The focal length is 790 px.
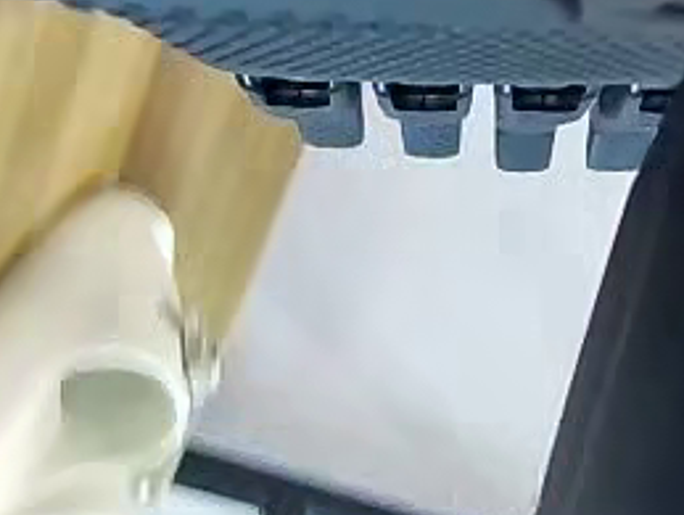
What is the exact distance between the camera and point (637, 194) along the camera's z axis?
0.058 meters

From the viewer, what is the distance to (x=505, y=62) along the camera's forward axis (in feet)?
0.230

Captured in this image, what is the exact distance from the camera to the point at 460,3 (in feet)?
0.187

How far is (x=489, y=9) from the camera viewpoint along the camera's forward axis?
58 millimetres

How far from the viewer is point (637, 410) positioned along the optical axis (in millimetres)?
55

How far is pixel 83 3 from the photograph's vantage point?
6.9cm
